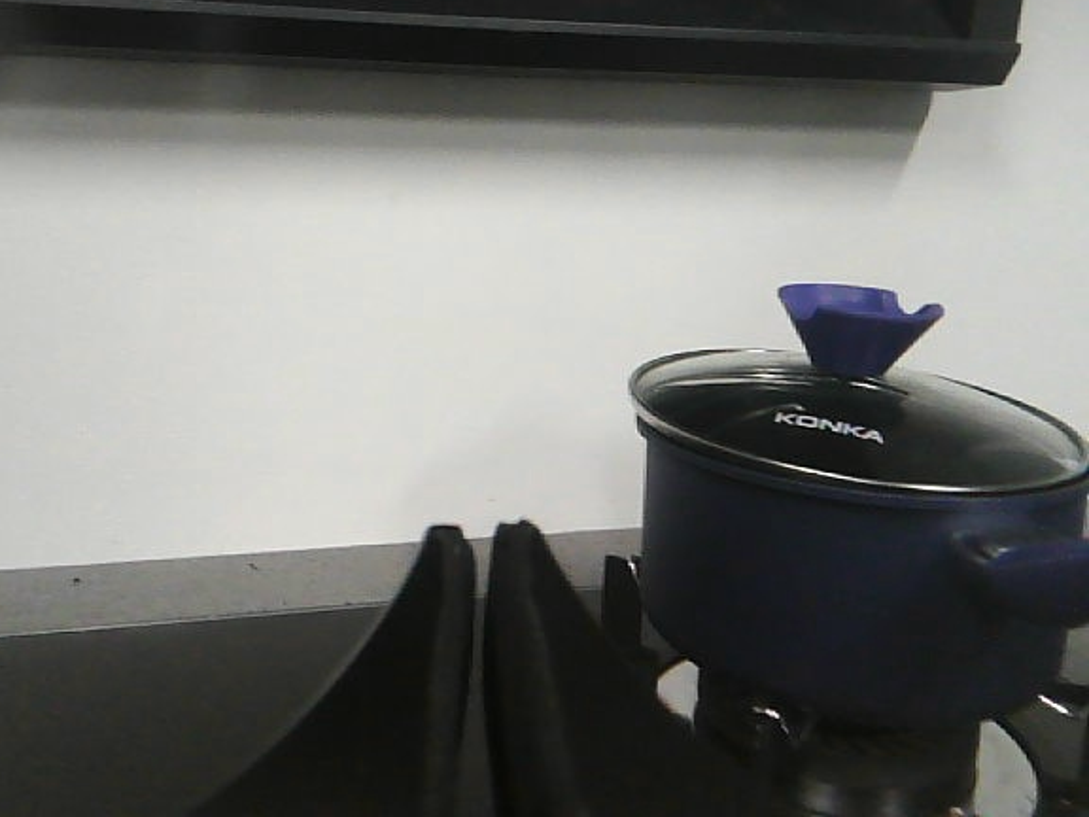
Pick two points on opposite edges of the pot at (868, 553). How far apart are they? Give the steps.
Real size: about 16.4 cm
Opposite edges: (859, 288), (859, 723)
Size in pixels = 723 - 288 = 435 px
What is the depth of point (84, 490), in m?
0.575
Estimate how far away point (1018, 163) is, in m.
0.667
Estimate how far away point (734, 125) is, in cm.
62.0
